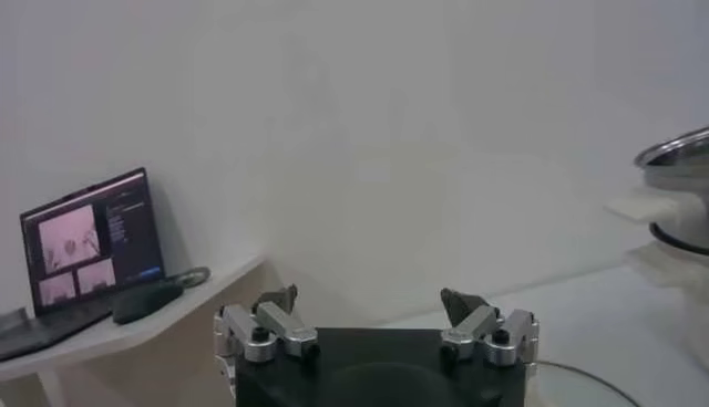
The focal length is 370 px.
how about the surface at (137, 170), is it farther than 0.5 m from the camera Yes.
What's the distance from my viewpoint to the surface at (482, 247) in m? 0.656 m.
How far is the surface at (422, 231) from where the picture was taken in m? 0.678 m.
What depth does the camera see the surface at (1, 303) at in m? 0.978 m.
